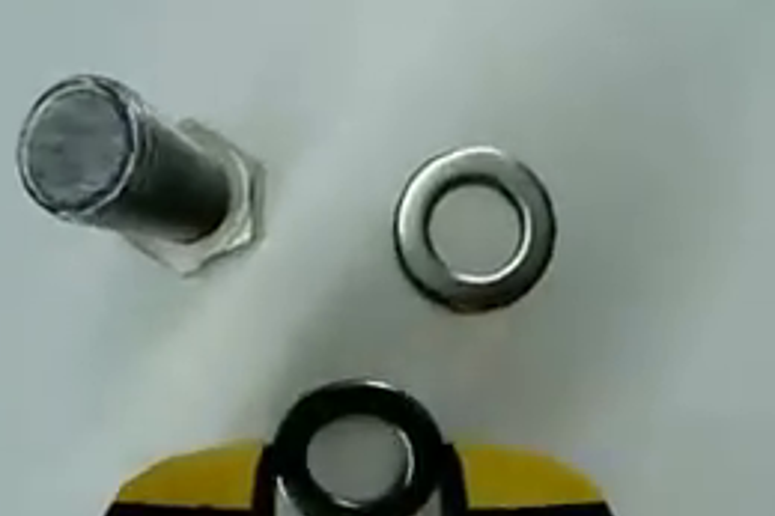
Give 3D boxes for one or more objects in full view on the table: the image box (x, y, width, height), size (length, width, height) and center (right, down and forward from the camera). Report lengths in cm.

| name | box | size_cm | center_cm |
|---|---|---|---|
| thin metal bolt | [18, 75, 214, 170] | [2.0, 1.8, 6.7] | [-3.8, -1.2, 10.3] |

